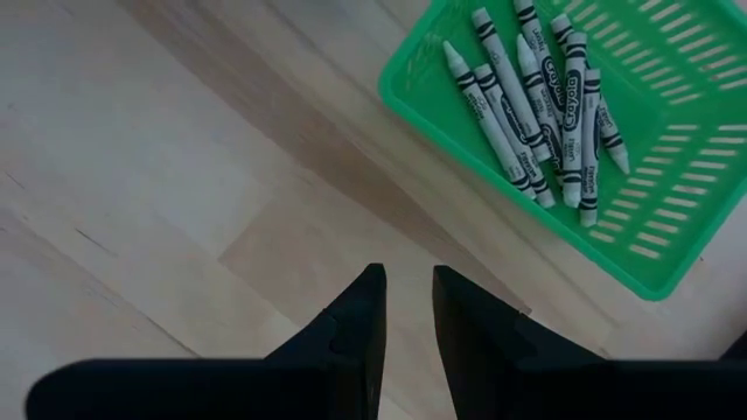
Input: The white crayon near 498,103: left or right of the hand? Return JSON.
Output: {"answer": "right"}
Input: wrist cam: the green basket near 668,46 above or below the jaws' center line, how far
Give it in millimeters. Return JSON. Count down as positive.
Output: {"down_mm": -67}
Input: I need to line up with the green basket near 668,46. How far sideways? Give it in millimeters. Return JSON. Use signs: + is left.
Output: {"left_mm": -125}
